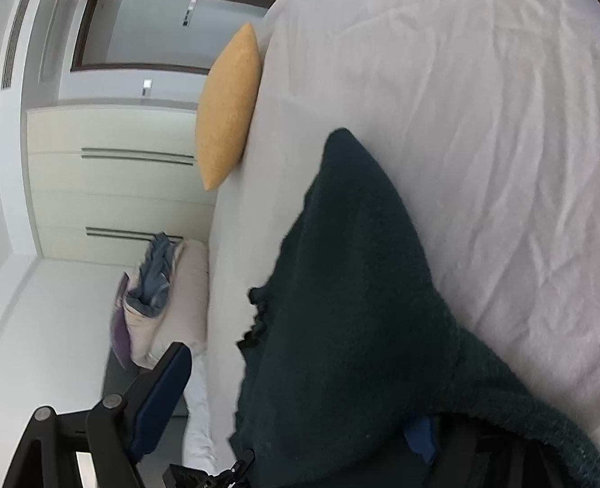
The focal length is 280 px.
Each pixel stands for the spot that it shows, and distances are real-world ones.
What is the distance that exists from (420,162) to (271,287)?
0.197m

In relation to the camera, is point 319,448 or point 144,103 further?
point 144,103

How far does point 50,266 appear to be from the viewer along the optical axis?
1956mm

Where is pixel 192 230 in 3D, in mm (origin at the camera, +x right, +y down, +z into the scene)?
(-955, -137, 2358)

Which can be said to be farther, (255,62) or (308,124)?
(255,62)

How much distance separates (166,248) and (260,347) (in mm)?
1230

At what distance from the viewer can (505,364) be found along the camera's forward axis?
62 mm

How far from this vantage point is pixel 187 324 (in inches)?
44.04

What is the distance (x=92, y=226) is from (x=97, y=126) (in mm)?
938

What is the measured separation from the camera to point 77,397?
1209mm

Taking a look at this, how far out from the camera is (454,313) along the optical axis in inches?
3.55

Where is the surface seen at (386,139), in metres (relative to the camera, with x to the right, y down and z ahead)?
(0.049, -0.059, 0.143)

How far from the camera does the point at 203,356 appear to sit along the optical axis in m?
1.145

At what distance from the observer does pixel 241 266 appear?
1.800 feet

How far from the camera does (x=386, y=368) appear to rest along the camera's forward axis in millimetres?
99

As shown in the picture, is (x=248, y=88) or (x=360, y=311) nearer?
(x=360, y=311)

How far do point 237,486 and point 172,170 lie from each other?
2.203m
